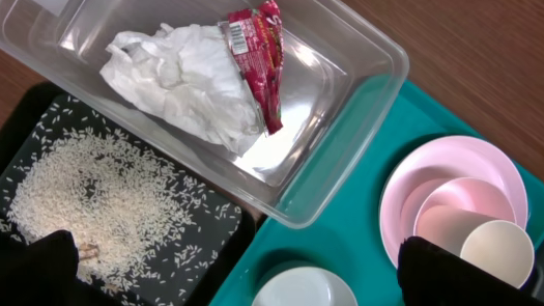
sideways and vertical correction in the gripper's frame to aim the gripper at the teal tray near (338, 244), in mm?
right: 117 millimeters / down: 226 millimeters
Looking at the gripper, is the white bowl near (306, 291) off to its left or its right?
right
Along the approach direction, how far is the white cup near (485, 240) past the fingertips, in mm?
approx. 169 millimeters
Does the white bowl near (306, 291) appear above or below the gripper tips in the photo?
below
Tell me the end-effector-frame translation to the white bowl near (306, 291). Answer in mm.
right: 78 millimeters / down: 272 millimeters / forward: 201 millimeters
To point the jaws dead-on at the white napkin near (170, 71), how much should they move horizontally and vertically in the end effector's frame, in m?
left: 0.070 meters / down: 0.023 meters
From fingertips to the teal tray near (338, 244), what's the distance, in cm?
approx. 34.4 centimeters
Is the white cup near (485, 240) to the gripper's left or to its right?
right
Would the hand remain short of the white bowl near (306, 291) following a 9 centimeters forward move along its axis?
yes
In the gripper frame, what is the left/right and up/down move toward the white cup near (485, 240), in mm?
right: 234 millimeters / down: 161 millimeters
